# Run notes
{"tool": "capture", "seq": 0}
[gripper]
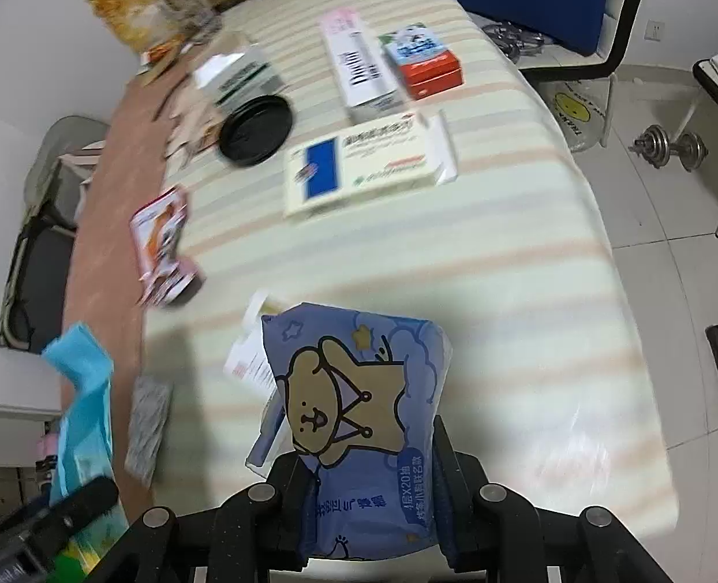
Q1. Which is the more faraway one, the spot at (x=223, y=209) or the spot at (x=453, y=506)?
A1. The spot at (x=223, y=209).

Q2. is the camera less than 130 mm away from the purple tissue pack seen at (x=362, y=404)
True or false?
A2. True.

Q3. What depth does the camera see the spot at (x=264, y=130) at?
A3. 338 mm.

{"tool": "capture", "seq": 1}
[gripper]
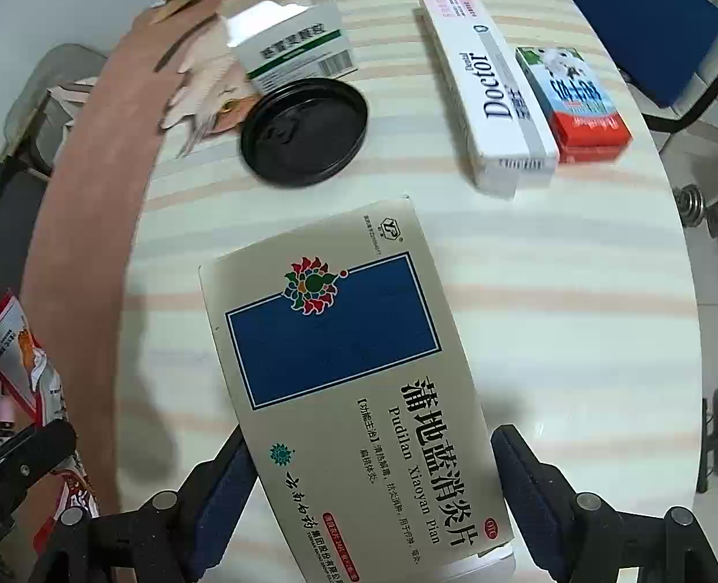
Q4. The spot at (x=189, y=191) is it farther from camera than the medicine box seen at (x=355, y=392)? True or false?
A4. True.

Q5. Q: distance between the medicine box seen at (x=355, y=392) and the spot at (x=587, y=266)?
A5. 159 mm.

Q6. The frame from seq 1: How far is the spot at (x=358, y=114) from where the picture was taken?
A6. 239 mm.

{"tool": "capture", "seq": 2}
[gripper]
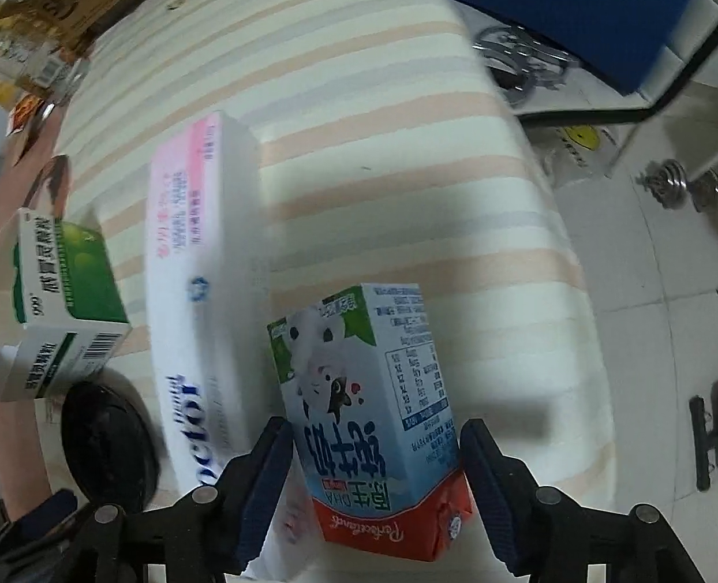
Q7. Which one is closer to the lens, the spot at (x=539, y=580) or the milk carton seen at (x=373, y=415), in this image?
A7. The spot at (x=539, y=580).

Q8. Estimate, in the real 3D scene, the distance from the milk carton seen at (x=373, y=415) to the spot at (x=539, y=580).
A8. 59 mm.

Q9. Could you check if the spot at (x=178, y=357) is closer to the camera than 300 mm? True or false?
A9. True.

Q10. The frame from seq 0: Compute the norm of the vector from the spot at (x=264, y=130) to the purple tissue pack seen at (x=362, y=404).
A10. 333 mm.

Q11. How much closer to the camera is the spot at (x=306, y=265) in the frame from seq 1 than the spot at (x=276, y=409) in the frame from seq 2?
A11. 32 mm.

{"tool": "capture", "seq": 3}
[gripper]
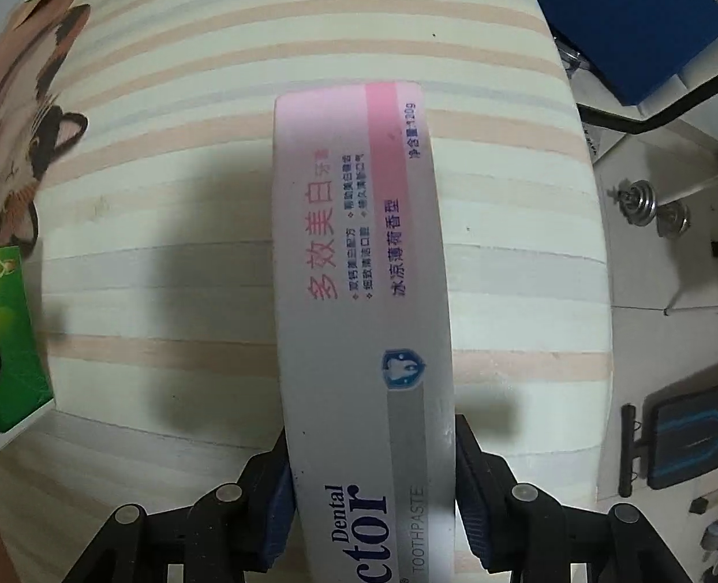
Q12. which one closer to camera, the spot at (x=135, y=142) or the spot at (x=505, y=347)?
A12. The spot at (x=505, y=347).

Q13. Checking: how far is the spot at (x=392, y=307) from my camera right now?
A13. 79 mm.

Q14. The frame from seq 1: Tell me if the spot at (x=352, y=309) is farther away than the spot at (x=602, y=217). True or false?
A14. False.

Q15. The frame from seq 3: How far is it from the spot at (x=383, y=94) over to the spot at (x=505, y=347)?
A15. 98 mm.

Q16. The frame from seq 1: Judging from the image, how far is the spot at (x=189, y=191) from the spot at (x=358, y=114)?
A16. 142 mm.

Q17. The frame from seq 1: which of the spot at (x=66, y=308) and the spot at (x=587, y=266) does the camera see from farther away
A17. The spot at (x=66, y=308).

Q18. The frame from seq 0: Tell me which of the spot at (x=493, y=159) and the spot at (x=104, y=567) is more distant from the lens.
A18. The spot at (x=493, y=159).

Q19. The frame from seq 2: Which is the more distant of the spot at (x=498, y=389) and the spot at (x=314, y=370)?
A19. The spot at (x=498, y=389).

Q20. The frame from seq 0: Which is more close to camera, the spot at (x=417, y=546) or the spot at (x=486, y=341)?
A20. The spot at (x=417, y=546).

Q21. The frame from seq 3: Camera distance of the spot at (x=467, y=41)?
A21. 143 mm.

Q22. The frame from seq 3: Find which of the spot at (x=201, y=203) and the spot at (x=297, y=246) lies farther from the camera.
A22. The spot at (x=201, y=203).

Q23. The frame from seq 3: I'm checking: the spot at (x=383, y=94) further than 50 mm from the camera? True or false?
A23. True.

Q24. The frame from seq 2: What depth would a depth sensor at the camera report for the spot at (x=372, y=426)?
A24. 91 mm.

